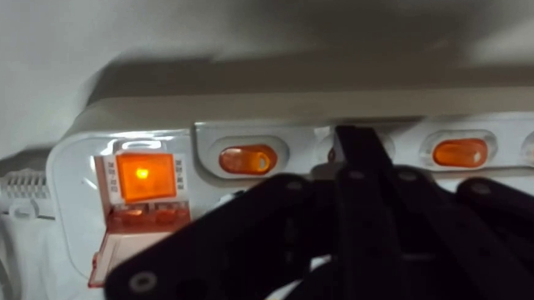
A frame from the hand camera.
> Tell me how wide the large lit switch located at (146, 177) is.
2.1cm
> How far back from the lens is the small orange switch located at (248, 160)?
16.6cm
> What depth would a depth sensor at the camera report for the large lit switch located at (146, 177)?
16.6cm
